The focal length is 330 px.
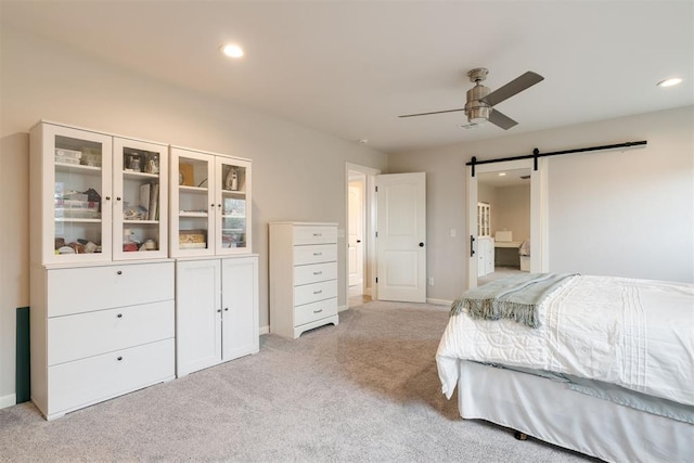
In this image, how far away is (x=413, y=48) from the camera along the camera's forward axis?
241cm

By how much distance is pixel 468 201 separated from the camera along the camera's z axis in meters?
4.95

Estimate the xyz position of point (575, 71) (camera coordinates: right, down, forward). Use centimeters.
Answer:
(190, -134, 276)

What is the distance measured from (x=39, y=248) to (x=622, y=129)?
5684 mm

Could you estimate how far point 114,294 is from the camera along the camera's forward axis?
2297 mm

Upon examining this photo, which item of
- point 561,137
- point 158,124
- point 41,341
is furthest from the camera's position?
point 561,137

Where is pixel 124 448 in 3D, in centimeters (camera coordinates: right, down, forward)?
(-119, 116, 177)

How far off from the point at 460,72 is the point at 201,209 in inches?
100

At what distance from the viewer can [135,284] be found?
240 centimetres

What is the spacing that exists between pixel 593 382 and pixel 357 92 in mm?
2835

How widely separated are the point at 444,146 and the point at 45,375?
5.15m

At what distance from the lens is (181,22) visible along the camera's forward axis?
2.10 meters

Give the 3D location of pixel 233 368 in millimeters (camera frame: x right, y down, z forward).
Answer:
(-965, 1163, 2820)

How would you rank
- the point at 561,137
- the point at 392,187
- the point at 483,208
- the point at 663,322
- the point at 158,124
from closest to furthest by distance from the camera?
the point at 663,322 → the point at 158,124 → the point at 561,137 → the point at 392,187 → the point at 483,208

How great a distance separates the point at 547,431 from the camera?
176 cm

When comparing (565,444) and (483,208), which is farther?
(483,208)

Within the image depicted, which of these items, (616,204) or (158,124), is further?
(616,204)

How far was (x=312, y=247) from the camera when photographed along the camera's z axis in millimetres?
3852

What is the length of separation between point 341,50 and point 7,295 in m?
2.83

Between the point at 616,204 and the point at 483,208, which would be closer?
the point at 616,204

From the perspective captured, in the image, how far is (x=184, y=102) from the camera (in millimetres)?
3127

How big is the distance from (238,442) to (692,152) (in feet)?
16.6

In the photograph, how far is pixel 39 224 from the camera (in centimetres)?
212
